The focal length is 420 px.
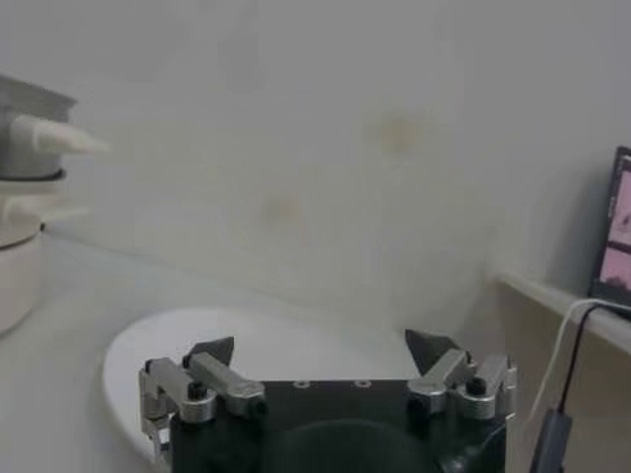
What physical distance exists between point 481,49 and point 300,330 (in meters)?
0.528

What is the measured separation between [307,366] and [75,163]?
49.6 centimetres

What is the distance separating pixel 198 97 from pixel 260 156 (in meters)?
0.134

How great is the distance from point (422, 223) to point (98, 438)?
1.888 ft

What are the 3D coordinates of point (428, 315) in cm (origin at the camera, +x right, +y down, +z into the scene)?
(20.1, 14.1, 75.7)

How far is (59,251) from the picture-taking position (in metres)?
0.618

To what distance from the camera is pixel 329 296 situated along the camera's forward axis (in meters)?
0.735

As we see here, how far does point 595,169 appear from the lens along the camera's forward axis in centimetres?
74.1

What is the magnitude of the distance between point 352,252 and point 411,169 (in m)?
0.170

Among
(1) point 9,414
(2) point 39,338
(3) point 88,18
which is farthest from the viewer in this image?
(3) point 88,18

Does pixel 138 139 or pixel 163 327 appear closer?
pixel 163 327

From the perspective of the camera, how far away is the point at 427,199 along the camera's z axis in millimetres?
722

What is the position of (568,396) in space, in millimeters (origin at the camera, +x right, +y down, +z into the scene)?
(454, 287, 760)

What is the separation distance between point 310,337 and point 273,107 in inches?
14.40

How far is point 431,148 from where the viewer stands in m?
0.708

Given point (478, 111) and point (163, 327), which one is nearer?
point (163, 327)

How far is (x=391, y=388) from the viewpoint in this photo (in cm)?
16.4

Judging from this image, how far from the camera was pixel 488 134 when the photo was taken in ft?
2.337

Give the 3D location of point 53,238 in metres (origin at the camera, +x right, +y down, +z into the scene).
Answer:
(-0.421, 0.003, 0.663)

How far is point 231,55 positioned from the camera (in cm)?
66.1

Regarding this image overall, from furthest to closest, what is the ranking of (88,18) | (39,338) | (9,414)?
(88,18) > (39,338) > (9,414)

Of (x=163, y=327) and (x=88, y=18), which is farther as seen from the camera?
(x=88, y=18)

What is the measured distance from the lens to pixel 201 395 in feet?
0.481
